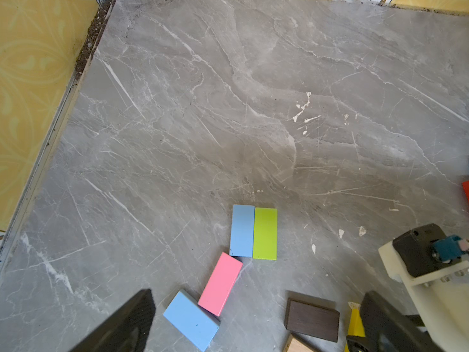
**Question:** Sorting the green block at pixel 265,233 and the light blue block at pixel 191,320 by pixel row counted from the top, smallest first, which ends up first in the list: the green block at pixel 265,233 or the light blue block at pixel 191,320?
1. the light blue block 2. the green block
**Answer:** 2

**Question:** Scanning the photo from the right edge inward, does the light blue block at pixel 191,320 show up earlier than the green block at pixel 265,233?
1. no 2. yes
**Answer:** 1

**Question:** Which of the light blue block at pixel 191,320 or the green block at pixel 265,233 survives longer if the picture is cropped downward from its top?
1. the light blue block 2. the green block
**Answer:** 1

**Question:** Which way, leftward or rightward in the camera's view, must the light blue block at pixel 191,320 be slid to knock into the green block at pixel 265,233?
1. leftward 2. rightward
**Answer:** 2

